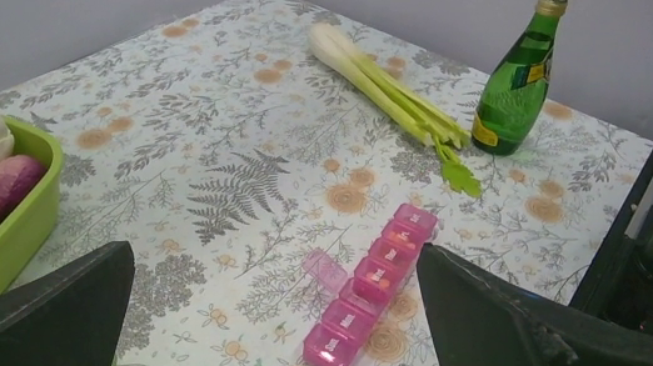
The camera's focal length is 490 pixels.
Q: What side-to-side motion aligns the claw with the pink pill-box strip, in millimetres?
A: 76 mm right
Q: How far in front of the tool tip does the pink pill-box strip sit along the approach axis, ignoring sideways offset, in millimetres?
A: roughly 128 mm
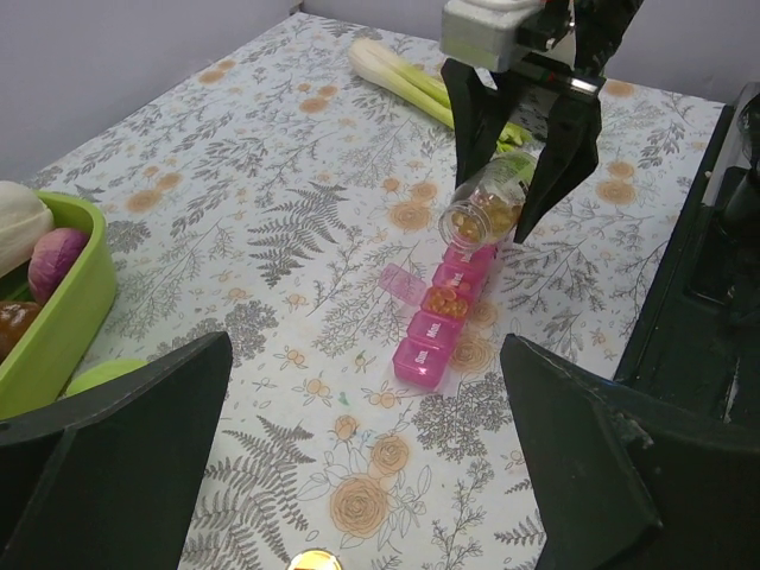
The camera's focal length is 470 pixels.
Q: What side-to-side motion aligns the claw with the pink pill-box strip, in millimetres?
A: 42 mm right
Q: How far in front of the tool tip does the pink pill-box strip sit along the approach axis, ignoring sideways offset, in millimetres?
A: roughly 112 mm
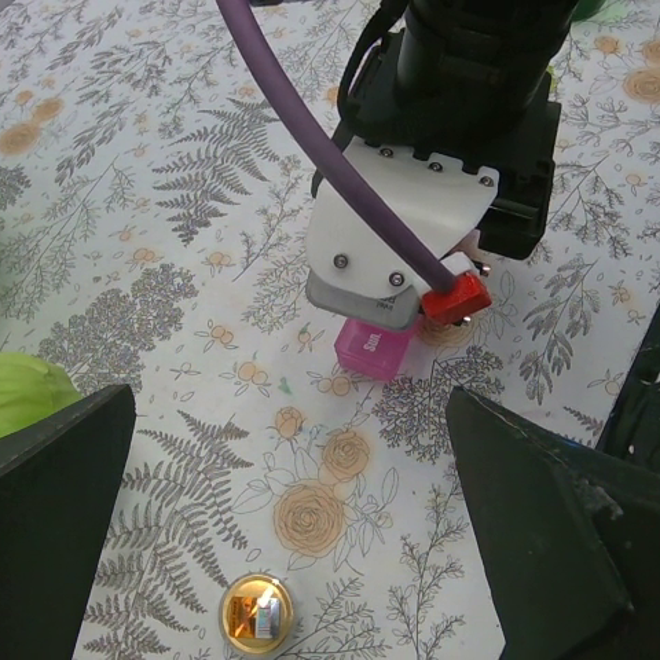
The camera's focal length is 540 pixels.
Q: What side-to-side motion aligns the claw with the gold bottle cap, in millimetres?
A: 18 mm left
